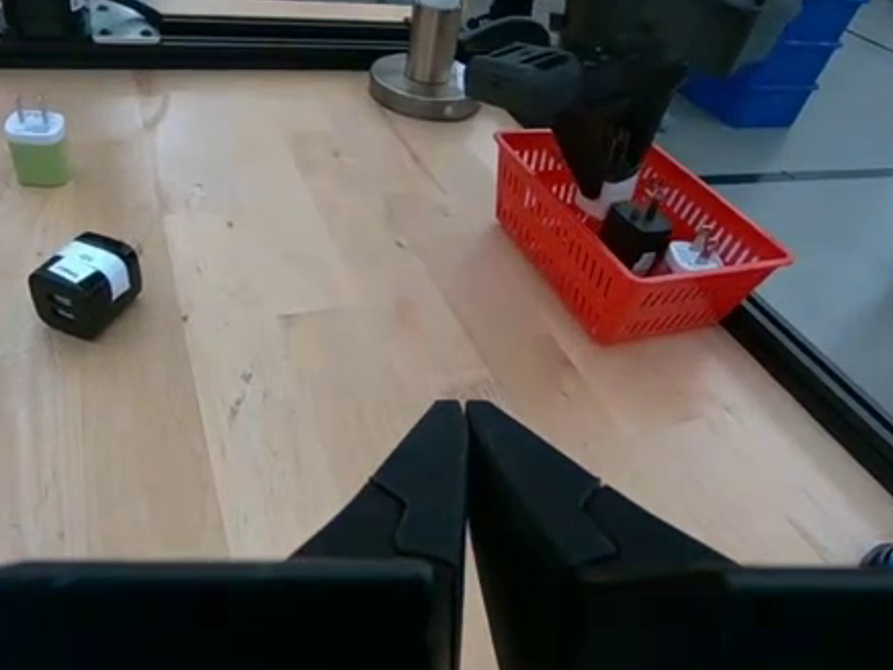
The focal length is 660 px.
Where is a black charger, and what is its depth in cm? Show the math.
Location: (87, 285)
Edge pixels: (45, 322), (126, 247)
Size in pixels = sqrt((126 - 45)^2 + (322 - 247)^2) = 110 px
Physical size ≈ 5.0 cm
Depth = focal length * physical size / size in pixels = 660 * 5.0 / 110 = 30.0 cm
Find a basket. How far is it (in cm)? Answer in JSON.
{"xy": [627, 306], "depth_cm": 33.2}
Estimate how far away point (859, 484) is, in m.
0.31
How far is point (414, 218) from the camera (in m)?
0.43
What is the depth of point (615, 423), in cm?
32.0
